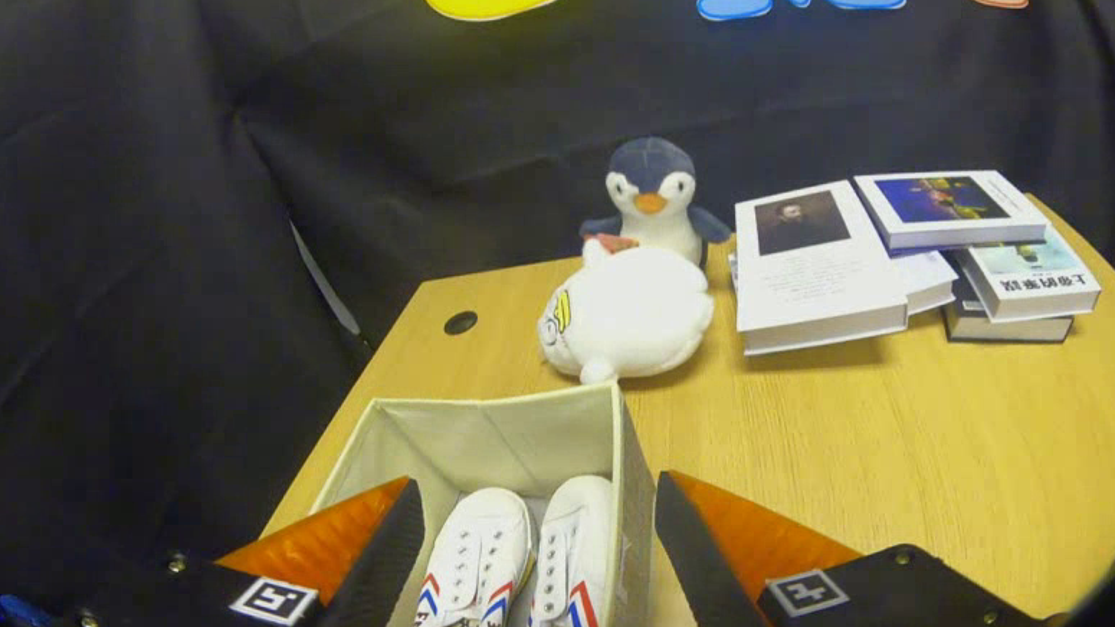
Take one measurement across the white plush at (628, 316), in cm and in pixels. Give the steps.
True size ≈ 18.0 cm
Edges: (543, 310), (710, 322)
Size in the image = √((710 - 543)² + (322 - 310)²) = 167 px
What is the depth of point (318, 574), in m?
0.085
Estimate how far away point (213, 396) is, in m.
0.753
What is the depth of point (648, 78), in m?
0.646
